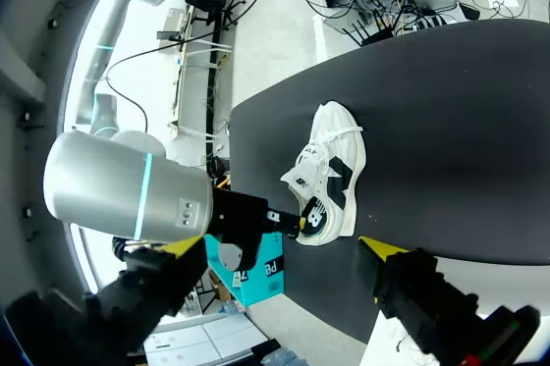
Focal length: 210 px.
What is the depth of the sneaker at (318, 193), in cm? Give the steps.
Physical size ≈ 28.7 cm
Endpoints: (310, 246), (334, 101)
Size in the image = √((334 − 310)² + (246 − 101)²) = 147 px
Distance = focal length × physical size / size in the image = 210 × 28.7 / 147 = 41.0 cm
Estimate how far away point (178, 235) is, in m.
0.19
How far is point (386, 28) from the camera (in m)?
0.82
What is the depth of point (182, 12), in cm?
274.3
